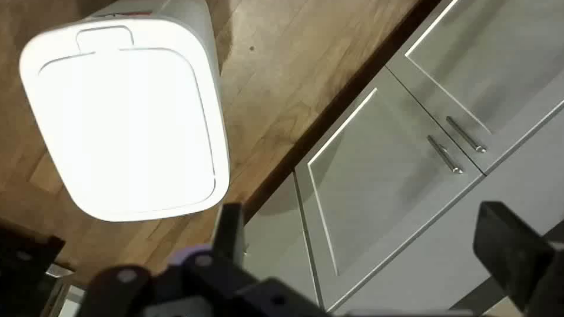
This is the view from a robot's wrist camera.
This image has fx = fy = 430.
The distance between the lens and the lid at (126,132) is 780 millimetres.
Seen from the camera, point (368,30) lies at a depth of 1310 millimetres.
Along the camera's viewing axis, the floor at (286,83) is 1369 millimetres out.
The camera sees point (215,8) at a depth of 1247 millimetres.
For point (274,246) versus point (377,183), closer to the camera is point (377,183).
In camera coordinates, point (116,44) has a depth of 702 millimetres.
